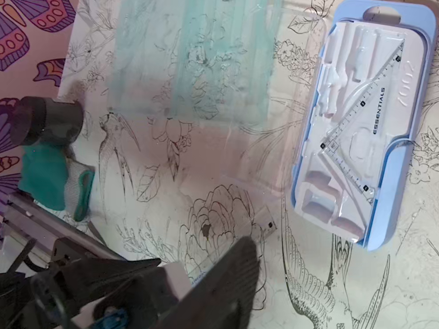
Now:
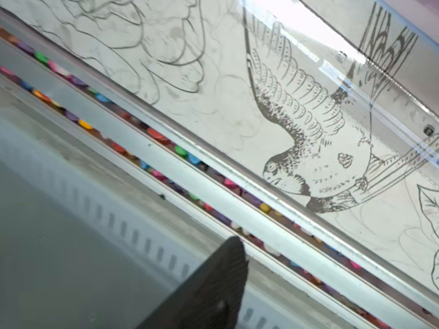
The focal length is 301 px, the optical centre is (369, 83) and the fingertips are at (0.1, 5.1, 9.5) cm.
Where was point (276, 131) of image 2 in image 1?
[303, 321]
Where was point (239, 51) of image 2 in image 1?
[281, 274]
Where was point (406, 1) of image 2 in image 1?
[332, 227]
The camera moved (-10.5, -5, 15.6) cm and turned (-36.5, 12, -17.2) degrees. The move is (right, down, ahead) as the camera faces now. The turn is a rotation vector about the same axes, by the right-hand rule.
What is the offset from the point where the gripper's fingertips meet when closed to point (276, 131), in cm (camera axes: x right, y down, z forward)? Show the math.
In image 1: (303, 321)
Lens distortion: small, but non-square pixels can throw off triangulation
Estimated depth ≈ 16.0 cm
Right of the camera ≈ -4.9 cm
Down from the camera ≈ 2.4 cm
Offset = (right, down, depth) - fingertips = (-4.9, 2.4, 16.0) - (0.1, 5.1, 9.5) = (-5.0, -2.7, 6.5) cm
Between the fingers? no
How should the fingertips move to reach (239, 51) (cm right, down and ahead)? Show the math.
In image 1: (281, 274)
Lens distortion: small
With the camera's turn undone = (281, 274) rotated by (36.5, -12, 17.2) degrees = (201, 29)
Shift in x = 201 - 239 = -38 px
Pixels from centre = 201 - 369 = -168 px
Depth = (focal length · move right - pixels from centre · move ahead) / shift = (301 · (-10.5) - (-168) · 15.6) / (-38) = (-3160.5 - (-2620.8)) / (-38) = -539.7 / (-38) = 14.2 cm
Right of the camera = (x - centre x) · depth / focal length = (239 - 369) · 14.2 / 301 = -6.1 cm
Down from the camera = (y - centre y) · depth / focal length = (51 - 83) · 14.2 / 301 = -1.5 cm
Offset = (right, down, depth) - fingertips = (-6.1, -1.5, 14.2) - (0.1, 5.1, 9.5) = (-6.2, -6.6, 4.7) cm
Between the fingers? no
